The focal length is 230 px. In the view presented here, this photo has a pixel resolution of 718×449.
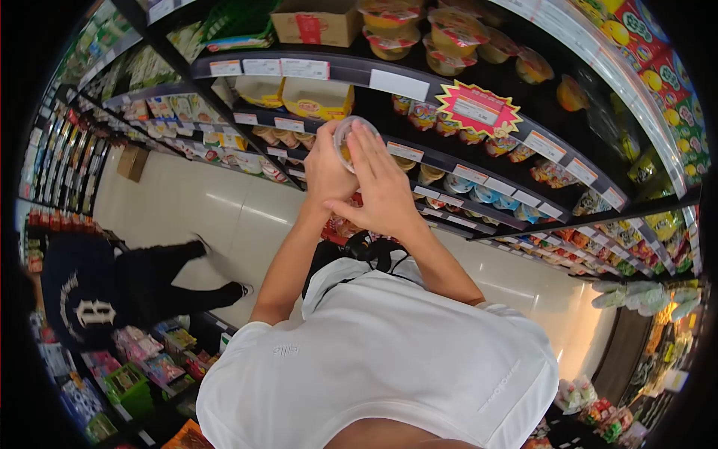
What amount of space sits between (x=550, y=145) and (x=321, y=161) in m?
0.407

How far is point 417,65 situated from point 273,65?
260 millimetres

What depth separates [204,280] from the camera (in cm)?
115.6

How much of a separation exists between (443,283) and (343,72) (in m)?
0.398

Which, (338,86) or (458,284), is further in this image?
(338,86)

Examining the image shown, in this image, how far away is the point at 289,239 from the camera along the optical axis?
352 mm

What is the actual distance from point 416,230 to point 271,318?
0.896 feet

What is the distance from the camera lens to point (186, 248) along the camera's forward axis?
1.070 metres

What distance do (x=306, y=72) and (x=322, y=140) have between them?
0.171m

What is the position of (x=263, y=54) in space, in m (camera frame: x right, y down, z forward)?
(-0.192, -0.318, 0.306)

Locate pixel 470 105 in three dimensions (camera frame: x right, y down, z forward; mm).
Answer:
(170, -196, 313)

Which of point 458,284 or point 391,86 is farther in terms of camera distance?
point 458,284

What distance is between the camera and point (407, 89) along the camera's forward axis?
0.325 meters

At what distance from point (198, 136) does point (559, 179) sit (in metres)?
1.599

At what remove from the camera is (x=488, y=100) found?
0.957 ft

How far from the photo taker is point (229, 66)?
32.6 centimetres

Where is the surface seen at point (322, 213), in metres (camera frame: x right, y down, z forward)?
(-0.067, -0.018, 0.339)

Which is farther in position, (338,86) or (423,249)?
(338,86)

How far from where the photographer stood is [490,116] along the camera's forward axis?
314mm

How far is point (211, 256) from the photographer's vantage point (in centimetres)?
128.2

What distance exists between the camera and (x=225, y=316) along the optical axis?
1.253 metres
